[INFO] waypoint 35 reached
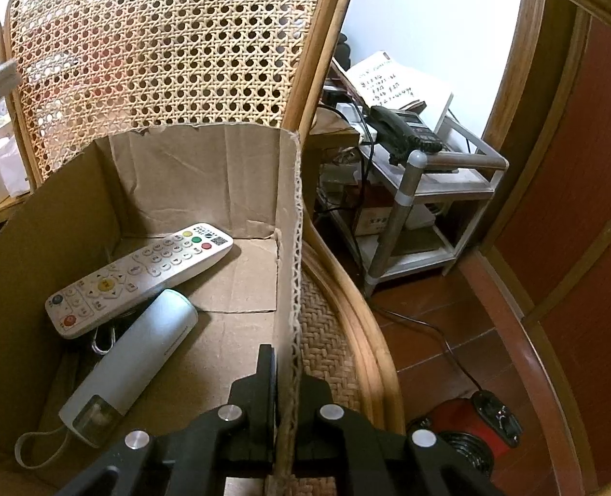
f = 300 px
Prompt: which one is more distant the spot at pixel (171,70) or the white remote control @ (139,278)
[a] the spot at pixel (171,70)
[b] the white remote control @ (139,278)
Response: a

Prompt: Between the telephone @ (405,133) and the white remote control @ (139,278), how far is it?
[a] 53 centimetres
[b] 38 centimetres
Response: a

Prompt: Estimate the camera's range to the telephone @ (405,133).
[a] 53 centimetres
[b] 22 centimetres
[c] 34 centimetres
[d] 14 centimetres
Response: a

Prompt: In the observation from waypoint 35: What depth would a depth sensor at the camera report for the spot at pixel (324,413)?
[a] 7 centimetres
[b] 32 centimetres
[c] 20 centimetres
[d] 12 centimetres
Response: a

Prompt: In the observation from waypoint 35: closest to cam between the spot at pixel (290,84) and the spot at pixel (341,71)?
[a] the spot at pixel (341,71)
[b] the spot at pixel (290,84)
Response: b

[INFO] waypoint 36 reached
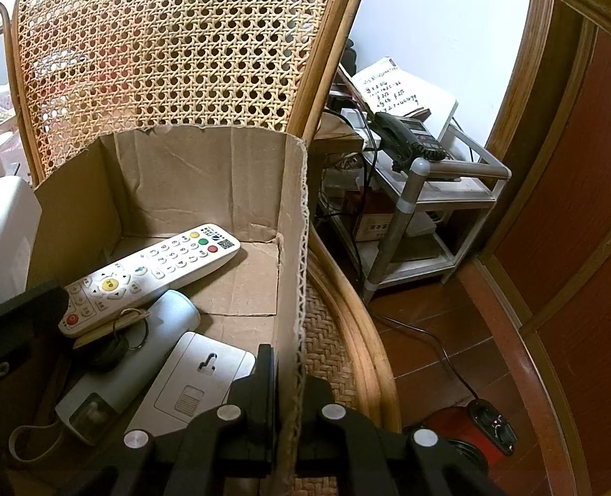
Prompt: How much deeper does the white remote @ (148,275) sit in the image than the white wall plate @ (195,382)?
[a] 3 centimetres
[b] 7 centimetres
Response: a

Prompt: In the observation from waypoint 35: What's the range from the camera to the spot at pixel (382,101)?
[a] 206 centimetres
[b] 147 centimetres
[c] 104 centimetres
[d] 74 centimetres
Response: d

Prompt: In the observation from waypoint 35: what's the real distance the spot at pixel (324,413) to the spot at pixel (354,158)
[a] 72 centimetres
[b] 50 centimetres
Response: a

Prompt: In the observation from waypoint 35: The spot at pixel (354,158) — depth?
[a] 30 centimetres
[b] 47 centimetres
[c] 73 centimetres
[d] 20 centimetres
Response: c

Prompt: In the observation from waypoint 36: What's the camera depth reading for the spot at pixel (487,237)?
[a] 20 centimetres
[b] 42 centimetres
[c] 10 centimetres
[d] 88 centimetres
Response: d

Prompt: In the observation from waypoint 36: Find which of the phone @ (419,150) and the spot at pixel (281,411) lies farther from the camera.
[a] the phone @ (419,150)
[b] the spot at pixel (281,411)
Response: a

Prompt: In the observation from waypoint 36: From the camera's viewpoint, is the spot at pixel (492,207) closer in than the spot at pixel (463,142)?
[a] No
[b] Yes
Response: b

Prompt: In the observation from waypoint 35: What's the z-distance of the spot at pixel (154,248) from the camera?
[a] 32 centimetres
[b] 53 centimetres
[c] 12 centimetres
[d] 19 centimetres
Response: d

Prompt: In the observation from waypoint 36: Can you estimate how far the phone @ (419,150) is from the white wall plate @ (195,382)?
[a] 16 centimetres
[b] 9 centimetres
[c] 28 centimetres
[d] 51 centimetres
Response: d

